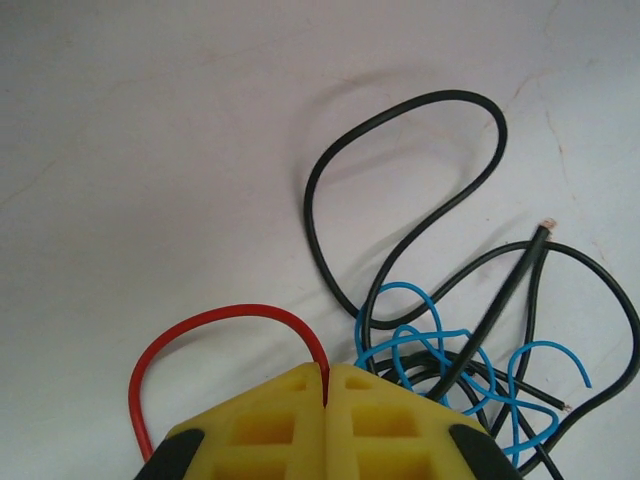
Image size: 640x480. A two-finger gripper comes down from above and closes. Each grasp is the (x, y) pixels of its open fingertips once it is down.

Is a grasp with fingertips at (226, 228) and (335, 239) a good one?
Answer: No

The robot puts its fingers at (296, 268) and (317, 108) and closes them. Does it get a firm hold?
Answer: No

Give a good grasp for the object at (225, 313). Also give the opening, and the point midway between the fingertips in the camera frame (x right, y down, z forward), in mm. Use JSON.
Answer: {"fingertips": [[277, 381], [279, 245]], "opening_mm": 43, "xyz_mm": [-13, 24, 124]}

